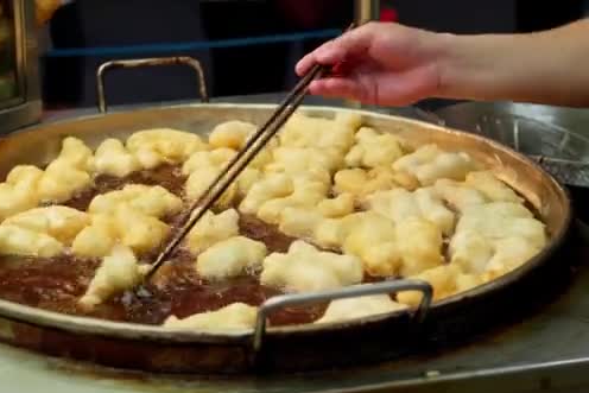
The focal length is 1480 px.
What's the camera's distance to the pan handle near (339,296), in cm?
The camera is 133 centimetres from the pan handle near (339,296).
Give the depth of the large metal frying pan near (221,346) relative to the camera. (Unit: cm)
About 137 centimetres.
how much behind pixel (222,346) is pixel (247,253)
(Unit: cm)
I'd say 23 centimetres.
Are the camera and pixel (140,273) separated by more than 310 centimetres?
No.
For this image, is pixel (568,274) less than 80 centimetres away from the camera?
No.
